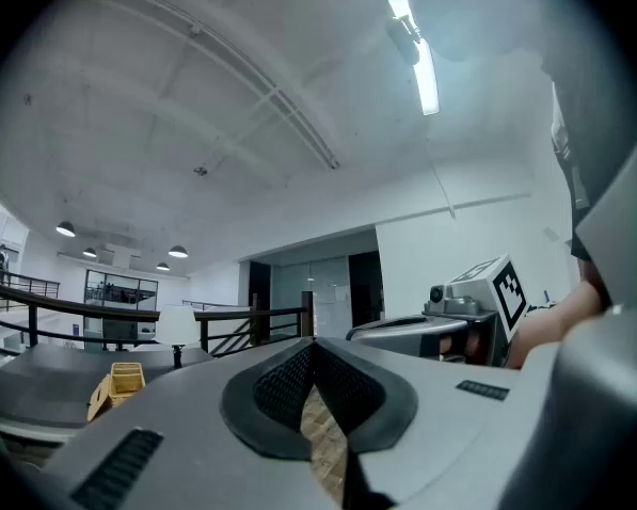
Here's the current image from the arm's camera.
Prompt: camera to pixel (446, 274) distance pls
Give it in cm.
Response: ~161.0 centimetres.

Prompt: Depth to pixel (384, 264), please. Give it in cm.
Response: ~206.2 centimetres.

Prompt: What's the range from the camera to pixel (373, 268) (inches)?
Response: ~161.8 inches.

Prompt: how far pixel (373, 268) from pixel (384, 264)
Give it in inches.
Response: ~84.3 inches.

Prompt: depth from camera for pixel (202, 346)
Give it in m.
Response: ~1.105 metres.

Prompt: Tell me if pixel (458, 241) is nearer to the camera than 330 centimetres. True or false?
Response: True.

